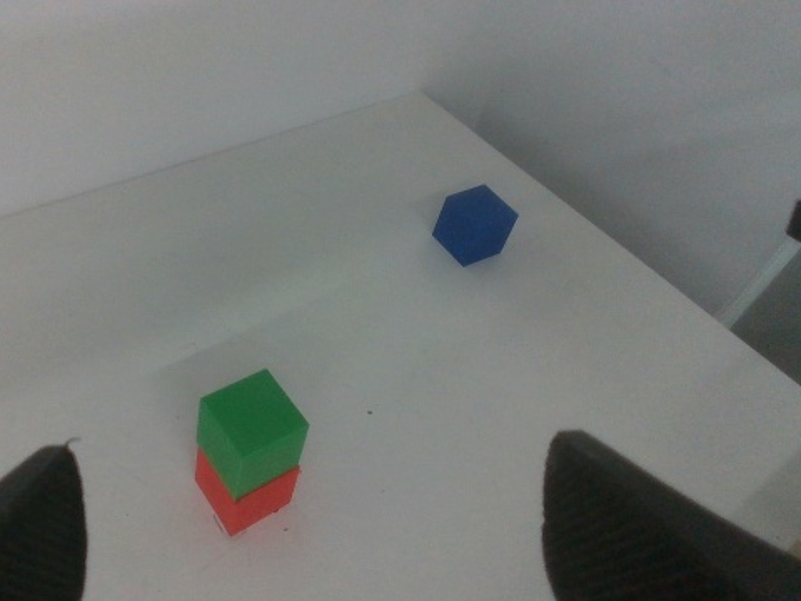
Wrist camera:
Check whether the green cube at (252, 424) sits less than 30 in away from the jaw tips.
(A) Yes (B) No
A
